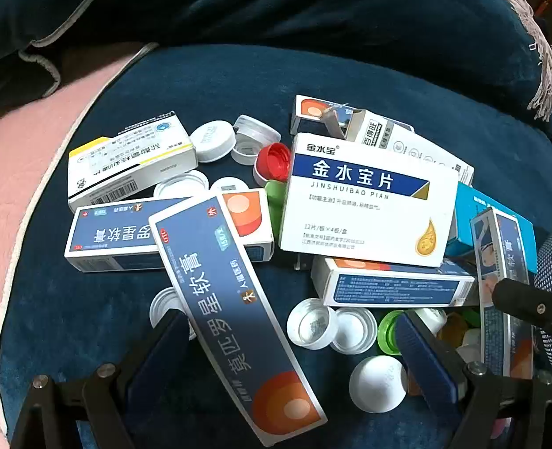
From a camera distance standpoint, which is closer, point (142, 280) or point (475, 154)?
point (142, 280)

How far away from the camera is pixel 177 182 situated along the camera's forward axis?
0.184m

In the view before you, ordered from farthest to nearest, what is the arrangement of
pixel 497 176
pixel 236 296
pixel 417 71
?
pixel 417 71 > pixel 497 176 > pixel 236 296

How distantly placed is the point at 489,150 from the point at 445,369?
0.427m

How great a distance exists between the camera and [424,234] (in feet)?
0.474

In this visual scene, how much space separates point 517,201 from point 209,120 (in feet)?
1.381

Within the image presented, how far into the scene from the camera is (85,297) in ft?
0.458

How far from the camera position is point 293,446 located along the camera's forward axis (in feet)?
0.388

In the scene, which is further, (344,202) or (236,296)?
(344,202)

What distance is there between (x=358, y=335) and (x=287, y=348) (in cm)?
5.9

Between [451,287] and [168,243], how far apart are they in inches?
6.65

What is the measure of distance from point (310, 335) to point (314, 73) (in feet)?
1.028

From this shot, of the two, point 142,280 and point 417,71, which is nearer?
point 142,280

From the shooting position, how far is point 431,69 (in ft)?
1.191

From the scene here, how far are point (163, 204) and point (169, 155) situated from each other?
0.042 m

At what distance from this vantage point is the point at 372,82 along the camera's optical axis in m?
0.337

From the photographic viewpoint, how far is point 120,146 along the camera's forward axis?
177mm

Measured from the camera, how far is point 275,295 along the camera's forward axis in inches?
6.51

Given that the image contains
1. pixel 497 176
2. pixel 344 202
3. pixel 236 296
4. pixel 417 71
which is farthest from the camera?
pixel 417 71

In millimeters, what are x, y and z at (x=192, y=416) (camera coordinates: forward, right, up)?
(119, -49, -106)

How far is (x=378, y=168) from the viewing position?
0.137 meters

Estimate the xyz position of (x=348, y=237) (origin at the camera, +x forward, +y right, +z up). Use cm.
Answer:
(14.3, 3.9, -0.7)

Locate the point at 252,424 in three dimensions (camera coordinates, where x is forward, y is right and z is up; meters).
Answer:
(0.106, -0.013, -0.097)
